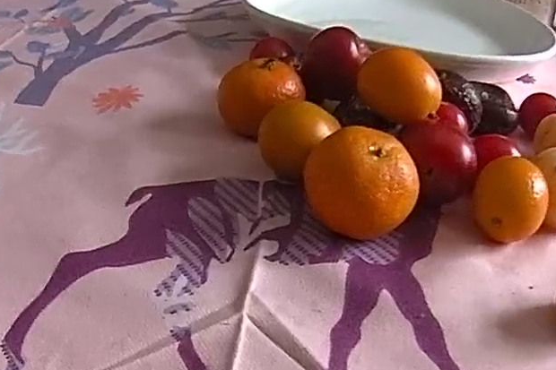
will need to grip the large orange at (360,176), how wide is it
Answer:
Approx. 4.5 centimeters.
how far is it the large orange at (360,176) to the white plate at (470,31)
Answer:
Approx. 33.5 centimeters.
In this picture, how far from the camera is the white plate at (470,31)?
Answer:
Approx. 43.7 centimeters.
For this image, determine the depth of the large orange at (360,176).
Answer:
Approx. 20.5 centimeters.
